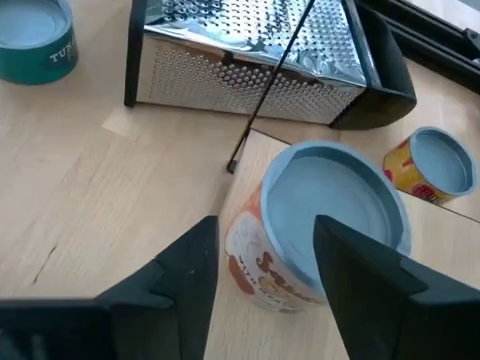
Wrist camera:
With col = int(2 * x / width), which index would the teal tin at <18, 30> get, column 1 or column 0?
column 0
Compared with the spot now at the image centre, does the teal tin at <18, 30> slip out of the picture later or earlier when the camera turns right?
earlier
